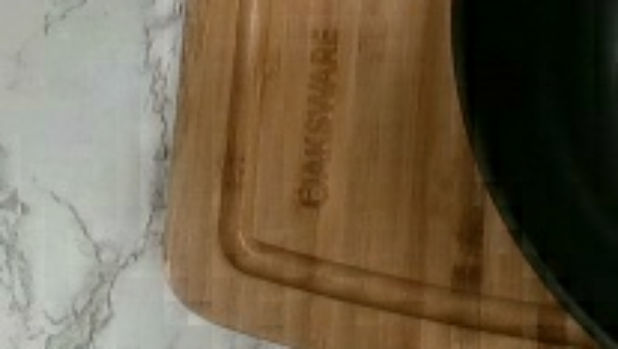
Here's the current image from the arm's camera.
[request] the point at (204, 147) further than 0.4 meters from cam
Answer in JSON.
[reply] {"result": false}
